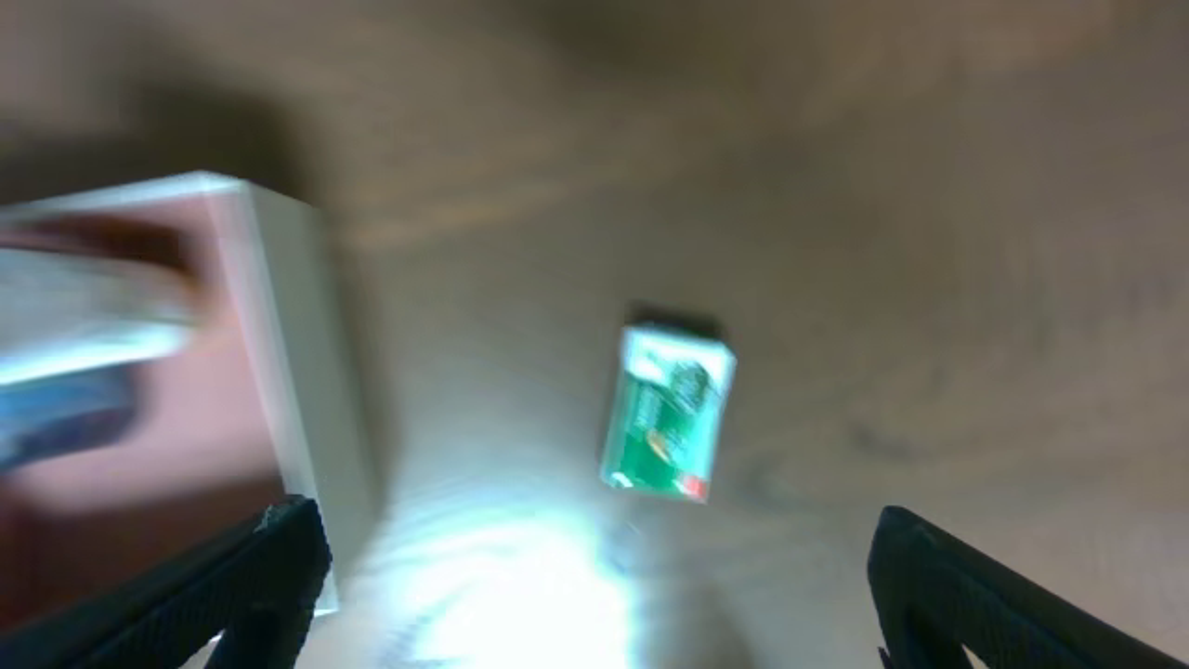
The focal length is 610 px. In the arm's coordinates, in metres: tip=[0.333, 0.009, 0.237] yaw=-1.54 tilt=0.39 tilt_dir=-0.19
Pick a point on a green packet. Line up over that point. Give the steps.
Green packet: pixel (675, 363)
Spot straight below the gripper: (550, 372)
Offset right in the picture ≈ 0.066 m
Offset up in the picture ≈ 0.009 m
Picture right, in the arm's axes = (cos(yaw), sin(yaw)) = (cos(-1.54), sin(-1.54)) = (0.031, -1.000)
Picture up, in the arm's axes = (-sin(yaw), cos(yaw)) = (1.000, 0.031)
Move = offset right · picture right + offset up · picture up = 0.066 · (0.031, -1.000) + 0.009 · (1.000, 0.031) = (0.011, -0.066) m
Goal = tip + move = (0.333, 0.009) + (0.011, -0.066) = (0.344, -0.057) m
Length of the move = √(0.011² + (-0.066)²) = 0.067 m
Lined up before the move (within 0.02 m)? 0.067 ≥ 0.02, so no
